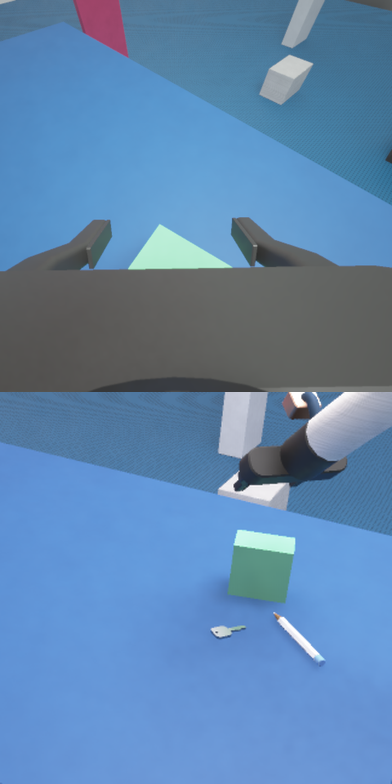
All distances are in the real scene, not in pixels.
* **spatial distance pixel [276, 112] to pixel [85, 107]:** 160.1 cm
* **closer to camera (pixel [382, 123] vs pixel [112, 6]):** pixel [112, 6]
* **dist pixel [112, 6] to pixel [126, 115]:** 122.9 cm
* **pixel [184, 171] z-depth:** 33.8 cm
